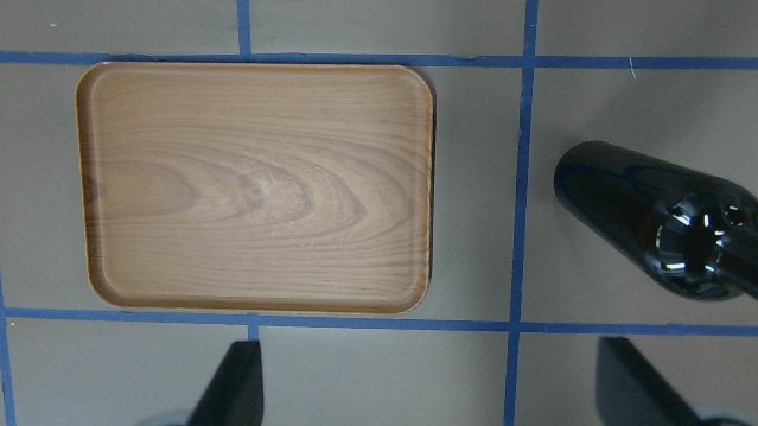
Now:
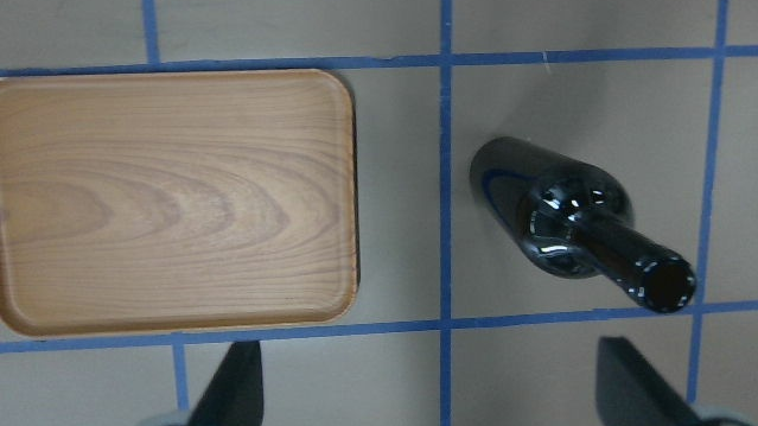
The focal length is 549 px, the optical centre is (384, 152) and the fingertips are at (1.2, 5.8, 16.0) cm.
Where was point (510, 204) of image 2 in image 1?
[617, 214]
